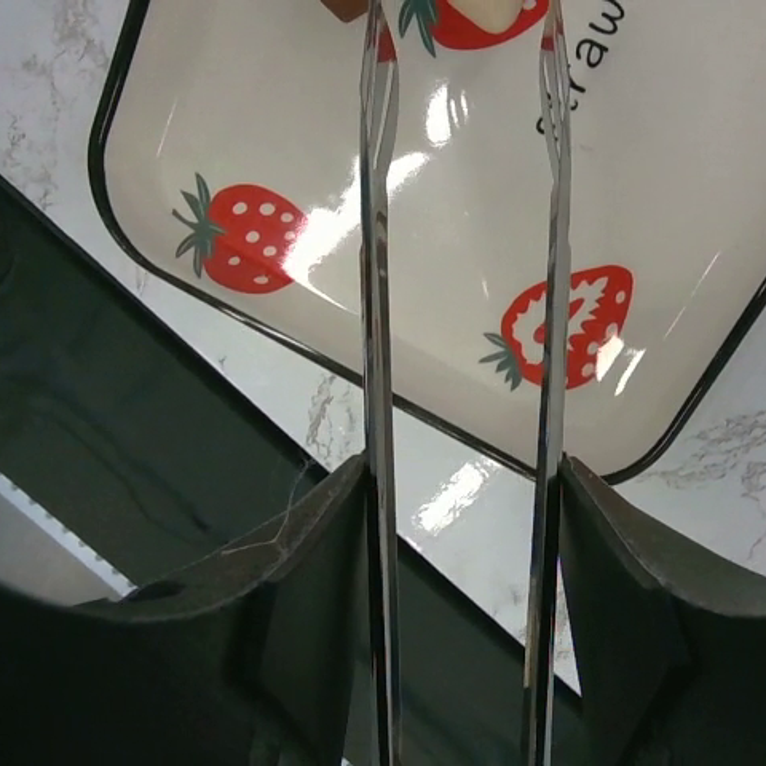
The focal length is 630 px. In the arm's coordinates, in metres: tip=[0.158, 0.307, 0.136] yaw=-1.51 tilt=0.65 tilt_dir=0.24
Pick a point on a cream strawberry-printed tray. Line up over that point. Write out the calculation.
Cream strawberry-printed tray: at (726, 118)
Going straight down, the gripper lands at: (501, 368)
Offset right in the image ≈ 0.084 m
Offset up in the image ≈ 0.098 m
Image right, in the arm's axes = (cos(yaw), sin(yaw)) = (cos(-1.51), sin(-1.51)) = (0.061, -0.998)
Image up, in the arm's axes = (-sin(yaw), cos(yaw)) = (0.998, 0.061)
Move = offset right × image right + offset up × image up = 0.084 × (0.061, -0.998) + 0.098 × (0.998, 0.061) = (0.103, -0.078) m
Goal = tip + move = (0.158, 0.307) + (0.103, -0.078) = (0.261, 0.229) m
Length of the move = √(0.103² + (-0.078)²) = 0.129 m
Already lined up (within 0.02 m)? 0.129 ≥ 0.02, so no
